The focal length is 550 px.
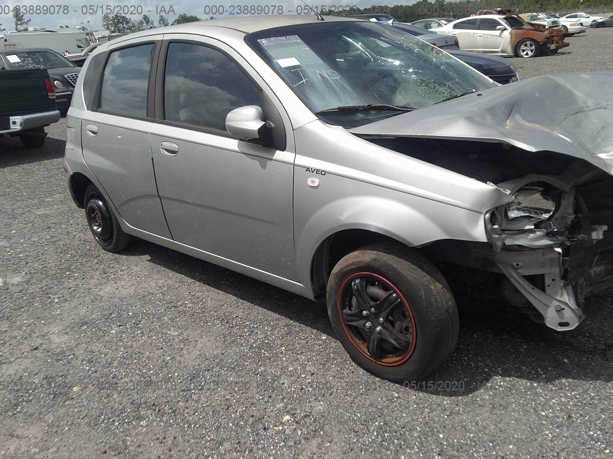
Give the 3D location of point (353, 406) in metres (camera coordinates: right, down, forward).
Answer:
(0.24, 0.92, 2.86)

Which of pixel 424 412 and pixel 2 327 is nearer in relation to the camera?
pixel 424 412

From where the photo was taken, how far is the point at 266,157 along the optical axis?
3219 mm

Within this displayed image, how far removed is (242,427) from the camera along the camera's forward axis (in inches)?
109

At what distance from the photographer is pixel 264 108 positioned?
3251 millimetres

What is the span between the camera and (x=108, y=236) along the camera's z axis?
194 inches

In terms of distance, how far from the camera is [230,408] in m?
2.92

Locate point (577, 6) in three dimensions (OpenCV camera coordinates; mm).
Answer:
(39028, -32260, 80191)

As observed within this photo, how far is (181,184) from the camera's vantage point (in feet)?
12.3

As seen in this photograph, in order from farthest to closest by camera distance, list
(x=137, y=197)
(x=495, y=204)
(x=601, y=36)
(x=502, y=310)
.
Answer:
(x=601, y=36)
(x=137, y=197)
(x=502, y=310)
(x=495, y=204)

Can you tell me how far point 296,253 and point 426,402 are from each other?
42.7 inches

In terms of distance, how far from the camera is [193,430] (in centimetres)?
279

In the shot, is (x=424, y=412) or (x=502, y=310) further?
(x=502, y=310)

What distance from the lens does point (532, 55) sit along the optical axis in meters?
19.6

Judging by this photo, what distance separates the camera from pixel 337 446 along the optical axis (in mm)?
2612

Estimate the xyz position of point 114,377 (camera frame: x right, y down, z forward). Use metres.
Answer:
(-1.14, 0.88, 3.27)

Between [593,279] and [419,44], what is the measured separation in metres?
2.20

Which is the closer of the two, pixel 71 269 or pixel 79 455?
pixel 79 455

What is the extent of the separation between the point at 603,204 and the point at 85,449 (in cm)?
299

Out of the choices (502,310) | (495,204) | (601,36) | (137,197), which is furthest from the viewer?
(601,36)

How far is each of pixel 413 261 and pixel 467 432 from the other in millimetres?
854

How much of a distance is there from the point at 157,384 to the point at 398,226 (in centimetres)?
165

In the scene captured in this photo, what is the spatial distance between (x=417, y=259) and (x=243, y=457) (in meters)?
1.27
